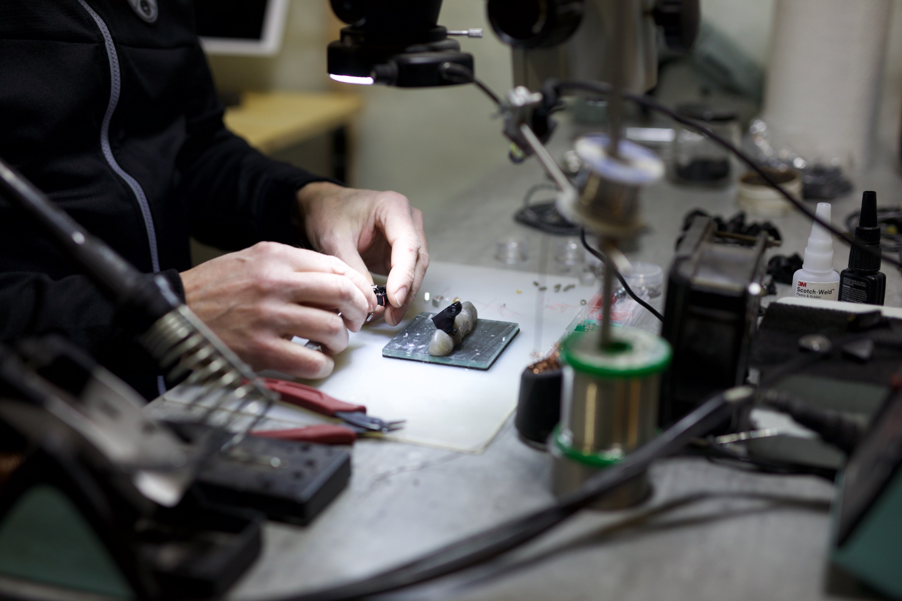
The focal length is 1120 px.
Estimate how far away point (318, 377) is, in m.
0.798
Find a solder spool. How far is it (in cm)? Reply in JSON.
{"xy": [606, 409], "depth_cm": 62.7}
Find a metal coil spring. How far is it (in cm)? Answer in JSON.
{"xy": [206, 367], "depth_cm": 67.4}
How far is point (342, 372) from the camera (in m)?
0.820
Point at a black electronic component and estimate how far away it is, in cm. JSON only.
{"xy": [709, 314], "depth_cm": 69.0}
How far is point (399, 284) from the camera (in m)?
0.881
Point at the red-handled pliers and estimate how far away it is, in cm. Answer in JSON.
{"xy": [329, 410], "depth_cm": 74.8}
